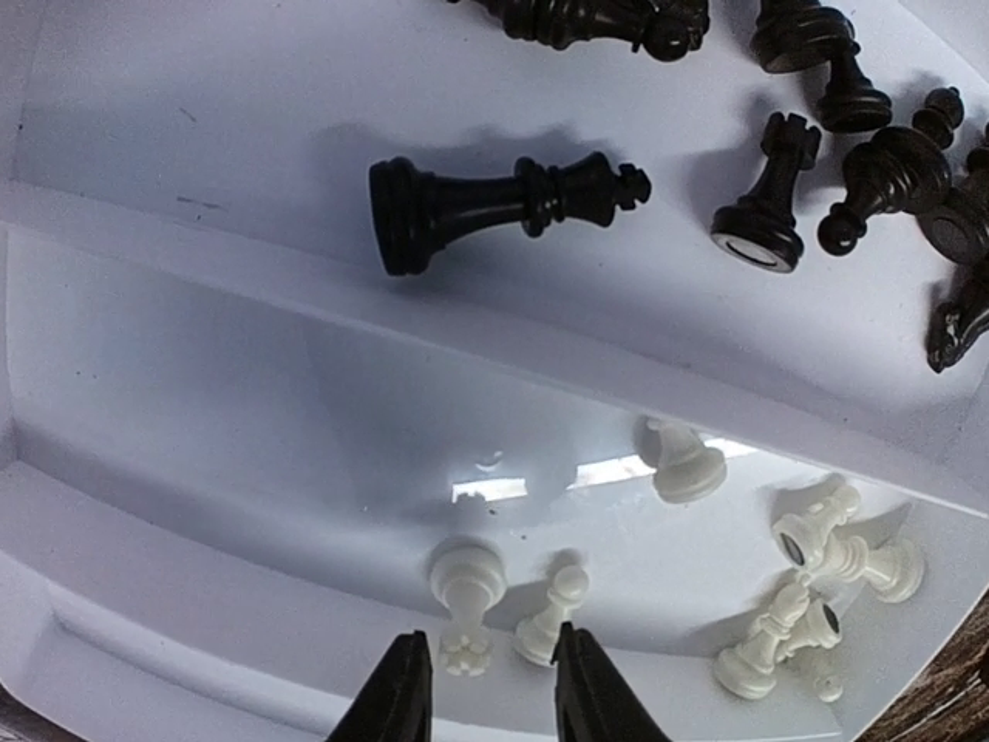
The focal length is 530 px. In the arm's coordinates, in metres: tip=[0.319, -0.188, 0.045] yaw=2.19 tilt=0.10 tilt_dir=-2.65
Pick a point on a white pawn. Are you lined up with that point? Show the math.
White pawn: pixel (536, 634)
Where the gripper would land: (492, 580)
Gap right in the picture ≈ 0.011 m
Gap up in the picture ≈ -0.015 m
Picture right, in the arm's axes = (cos(yaw), sin(yaw)) = (cos(2.19), sin(2.19)) = (-0.580, 0.814)
Picture up, in the arm's axes = (-sin(yaw), cos(yaw)) = (-0.814, -0.580)
Move = gap right × picture right + gap up × picture up = 0.011 × (-0.580, 0.814) + (-0.015) × (-0.814, -0.580) = (0.006, 0.018) m
Target = tip + move = (0.319, -0.188) + (0.006, 0.018) = (0.325, -0.170) m
Distance to move = √(0.006² + 0.018²) = 0.019 m
Lined up (within 0.02 m)? 0.019 < 0.02, so yes
